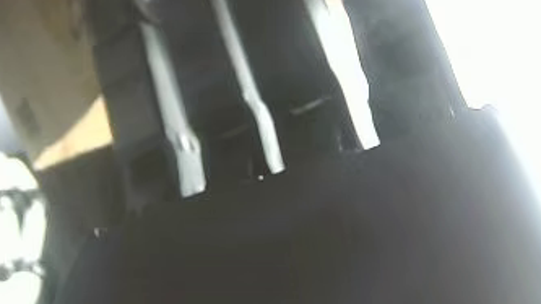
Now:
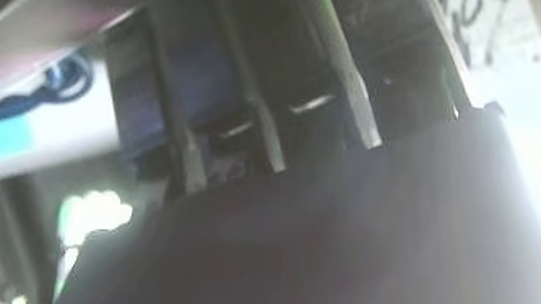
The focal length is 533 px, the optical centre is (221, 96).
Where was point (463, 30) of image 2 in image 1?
out of view
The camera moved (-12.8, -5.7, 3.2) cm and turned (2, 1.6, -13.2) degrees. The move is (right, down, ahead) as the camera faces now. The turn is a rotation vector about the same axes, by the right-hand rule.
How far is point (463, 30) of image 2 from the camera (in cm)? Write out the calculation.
Same point in image 1: out of view, so can't triangulate
Estimated depth ≈ 21.9 cm
